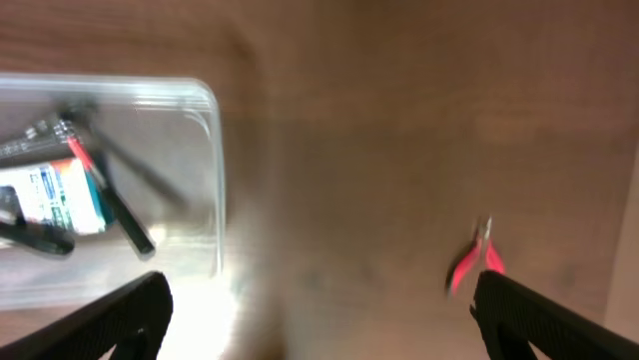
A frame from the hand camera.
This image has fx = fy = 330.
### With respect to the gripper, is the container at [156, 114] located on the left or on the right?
Should be left.

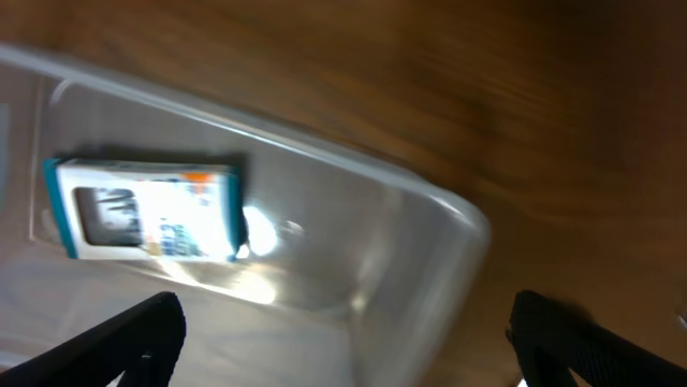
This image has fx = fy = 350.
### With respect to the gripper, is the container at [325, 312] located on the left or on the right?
Should be left.

